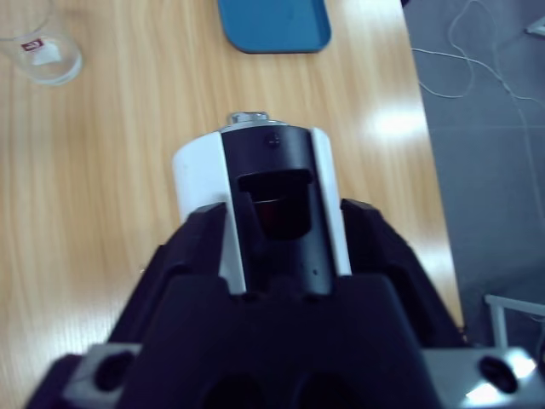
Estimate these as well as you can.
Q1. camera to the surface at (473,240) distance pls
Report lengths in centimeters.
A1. 145.1

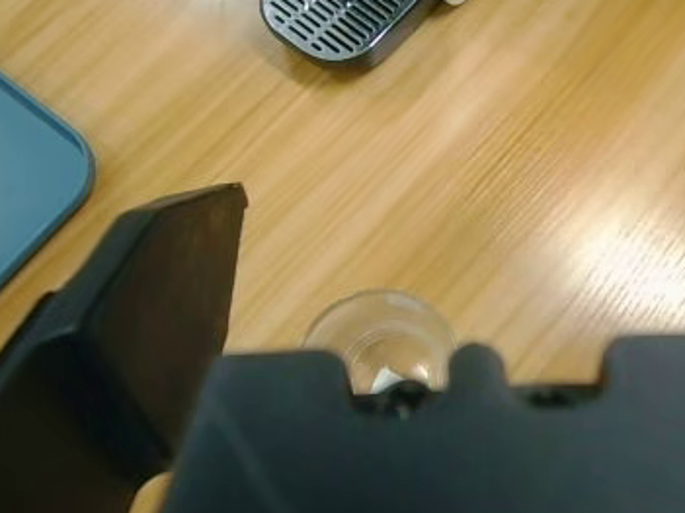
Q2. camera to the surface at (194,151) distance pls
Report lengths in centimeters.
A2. 38.3

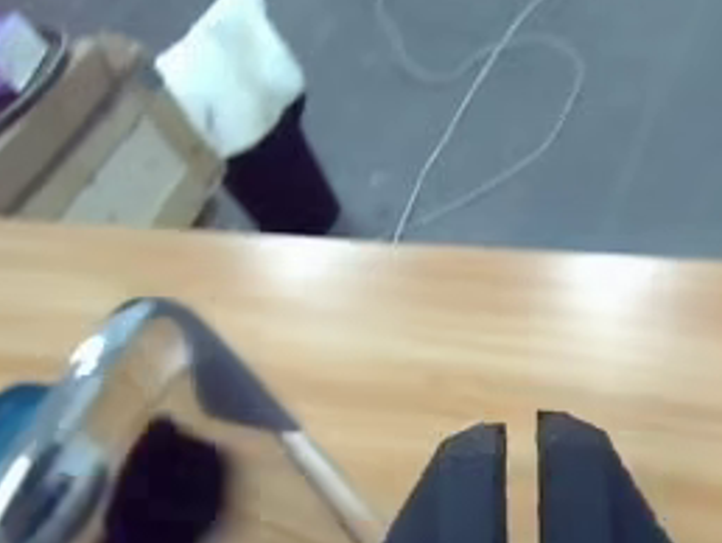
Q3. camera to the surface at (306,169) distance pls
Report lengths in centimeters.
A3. 191.1

